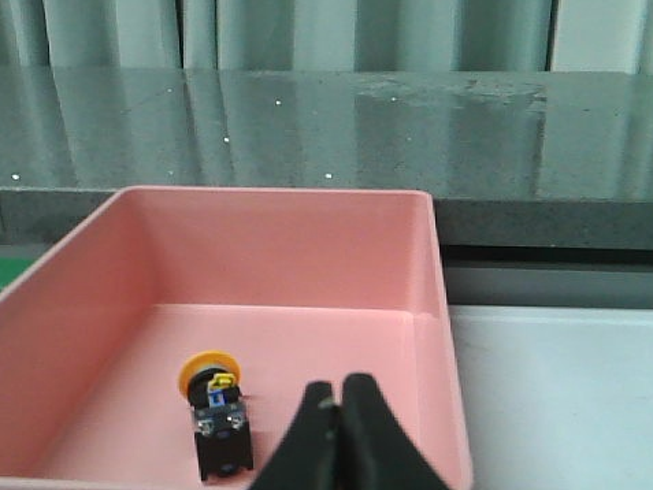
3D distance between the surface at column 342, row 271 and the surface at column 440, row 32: 63.4cm.
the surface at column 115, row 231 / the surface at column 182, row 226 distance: 5.2cm.
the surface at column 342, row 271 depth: 52.0cm.
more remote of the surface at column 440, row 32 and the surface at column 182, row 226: The surface at column 440, row 32.
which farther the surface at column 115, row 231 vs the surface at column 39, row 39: The surface at column 39, row 39.
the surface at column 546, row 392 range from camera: 43.5cm.
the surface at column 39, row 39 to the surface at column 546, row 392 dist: 103.5cm.
